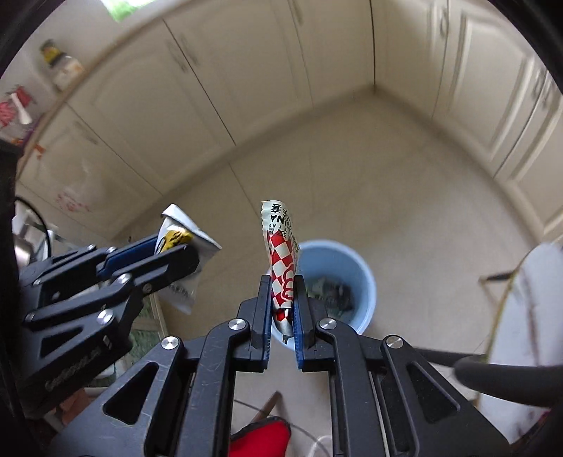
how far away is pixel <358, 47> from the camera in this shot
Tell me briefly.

About 75.7 cm.

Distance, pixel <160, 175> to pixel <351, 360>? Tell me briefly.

108.3 cm

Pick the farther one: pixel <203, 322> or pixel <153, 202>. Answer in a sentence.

I think pixel <153, 202>.

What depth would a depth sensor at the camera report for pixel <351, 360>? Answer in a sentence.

Pixel <351, 360> sits about 5.6 cm away.

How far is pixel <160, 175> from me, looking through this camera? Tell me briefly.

About 91.6 cm from the camera.

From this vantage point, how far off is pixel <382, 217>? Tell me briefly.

74.9 cm, roughly.

